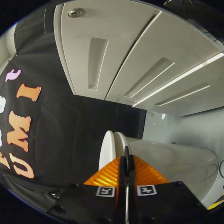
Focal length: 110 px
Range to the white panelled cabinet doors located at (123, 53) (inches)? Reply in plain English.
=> The estimated depth of the white panelled cabinet doors located at (123, 53) from the camera is 5.2in.
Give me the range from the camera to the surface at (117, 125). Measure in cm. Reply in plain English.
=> The z-distance from the camera to the surface at (117, 125) is 106.0cm.
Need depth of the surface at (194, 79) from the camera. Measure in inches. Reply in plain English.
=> Relative to the camera, the surface at (194, 79) sits at a depth of 5.5in.
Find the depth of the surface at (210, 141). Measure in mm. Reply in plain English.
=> Relative to the camera, the surface at (210, 141) sits at a depth of 283mm.
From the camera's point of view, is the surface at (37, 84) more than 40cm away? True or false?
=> true
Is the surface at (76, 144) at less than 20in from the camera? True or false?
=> false
